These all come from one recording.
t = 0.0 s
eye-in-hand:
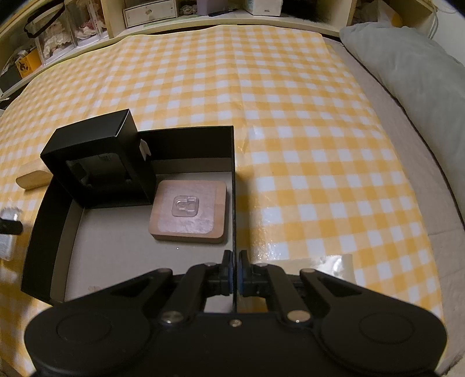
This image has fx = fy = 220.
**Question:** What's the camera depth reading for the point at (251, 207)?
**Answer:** 8.8 in.

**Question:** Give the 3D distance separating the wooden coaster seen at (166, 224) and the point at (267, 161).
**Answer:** roughly 5.3 in

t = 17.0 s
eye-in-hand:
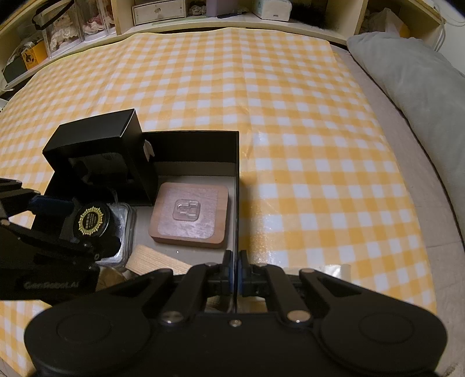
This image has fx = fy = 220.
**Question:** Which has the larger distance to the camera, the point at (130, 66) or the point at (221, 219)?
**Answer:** The point at (130, 66) is further.

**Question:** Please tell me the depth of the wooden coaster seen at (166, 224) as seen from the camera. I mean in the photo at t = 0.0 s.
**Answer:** 7.8 in.

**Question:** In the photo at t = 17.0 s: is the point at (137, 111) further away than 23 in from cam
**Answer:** Nope.

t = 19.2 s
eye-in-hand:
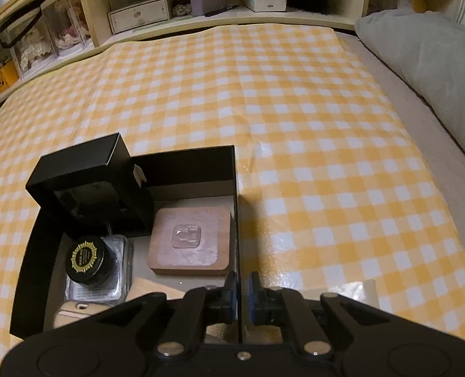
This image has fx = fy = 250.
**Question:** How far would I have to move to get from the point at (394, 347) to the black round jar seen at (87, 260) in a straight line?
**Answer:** Close to 8.9 in.

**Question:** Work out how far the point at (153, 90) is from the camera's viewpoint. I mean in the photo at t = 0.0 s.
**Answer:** I'd say 12.6 in.

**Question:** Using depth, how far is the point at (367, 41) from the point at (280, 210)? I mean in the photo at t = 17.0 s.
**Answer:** Estimated: 21.2 in.

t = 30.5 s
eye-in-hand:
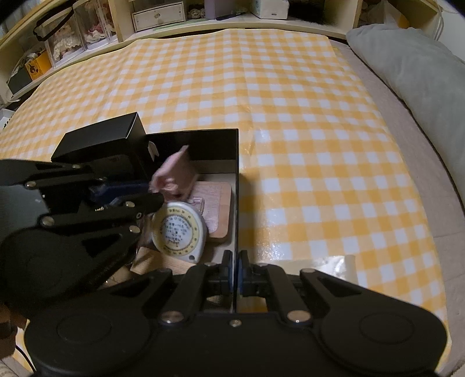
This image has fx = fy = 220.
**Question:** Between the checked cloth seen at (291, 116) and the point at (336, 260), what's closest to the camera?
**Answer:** The point at (336, 260) is closer.

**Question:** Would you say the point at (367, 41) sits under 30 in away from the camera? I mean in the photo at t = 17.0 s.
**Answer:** Yep.

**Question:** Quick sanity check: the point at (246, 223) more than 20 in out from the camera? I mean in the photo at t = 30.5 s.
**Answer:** Nope.

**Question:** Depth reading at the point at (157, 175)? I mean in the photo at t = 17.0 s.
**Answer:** Depth: 9.1 in.

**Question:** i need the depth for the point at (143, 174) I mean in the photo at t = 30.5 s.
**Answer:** Maybe 7.8 in.

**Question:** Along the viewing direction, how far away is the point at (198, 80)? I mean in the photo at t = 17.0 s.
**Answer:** Depth: 13.1 in.

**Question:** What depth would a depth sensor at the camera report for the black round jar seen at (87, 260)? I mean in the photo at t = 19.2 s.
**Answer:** About 7.5 in from the camera.

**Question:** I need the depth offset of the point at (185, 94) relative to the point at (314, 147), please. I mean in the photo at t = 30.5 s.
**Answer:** About 2.4 in further away.

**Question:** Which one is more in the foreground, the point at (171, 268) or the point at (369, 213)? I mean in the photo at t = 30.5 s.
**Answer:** The point at (171, 268) is the nearer one.

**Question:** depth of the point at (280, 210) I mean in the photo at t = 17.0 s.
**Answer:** Close to 8.9 in.

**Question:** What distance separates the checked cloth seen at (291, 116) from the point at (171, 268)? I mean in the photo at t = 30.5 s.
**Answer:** I'd say 10.2 in.

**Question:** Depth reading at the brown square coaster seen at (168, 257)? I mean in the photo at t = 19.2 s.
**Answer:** Depth: 8.2 in.

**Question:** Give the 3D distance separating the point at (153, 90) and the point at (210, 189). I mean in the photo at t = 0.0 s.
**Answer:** Estimated: 9.5 in.

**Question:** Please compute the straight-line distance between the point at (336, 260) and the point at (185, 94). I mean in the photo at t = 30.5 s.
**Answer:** 13.2 in or so.

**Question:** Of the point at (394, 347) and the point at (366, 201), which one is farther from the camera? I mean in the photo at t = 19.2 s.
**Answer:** Looks like the point at (366, 201).

